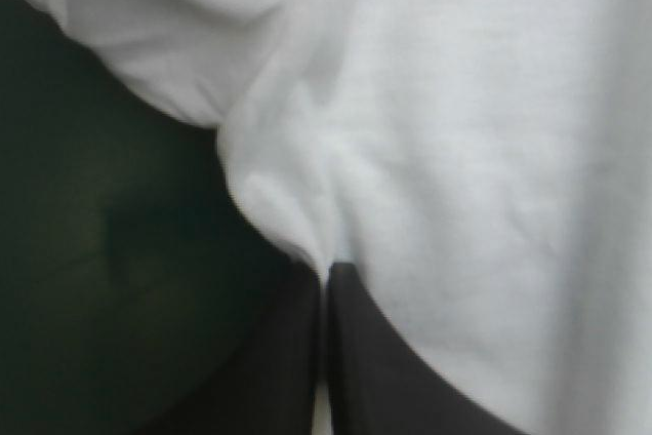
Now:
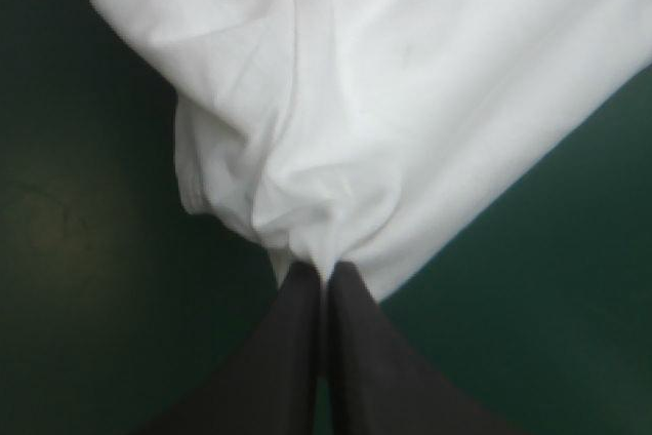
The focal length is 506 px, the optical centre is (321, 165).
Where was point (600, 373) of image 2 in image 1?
out of view
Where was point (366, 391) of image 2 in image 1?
on the gripper
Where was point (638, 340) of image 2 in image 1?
out of view
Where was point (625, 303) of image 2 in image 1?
out of view
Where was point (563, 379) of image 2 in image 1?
out of view
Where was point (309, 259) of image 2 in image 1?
moved
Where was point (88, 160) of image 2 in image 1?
out of view
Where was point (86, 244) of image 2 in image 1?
out of view
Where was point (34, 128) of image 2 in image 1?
out of view
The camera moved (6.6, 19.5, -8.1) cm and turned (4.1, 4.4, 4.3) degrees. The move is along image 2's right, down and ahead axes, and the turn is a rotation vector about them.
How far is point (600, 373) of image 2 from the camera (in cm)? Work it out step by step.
Match in image 1: out of view, so can't triangulate
Depth by eye ≈ 26.5 cm
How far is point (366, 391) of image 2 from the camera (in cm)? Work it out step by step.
Match in image 1: it moves with the camera, so can't triangulate
Depth by eye ≈ 6.8 cm
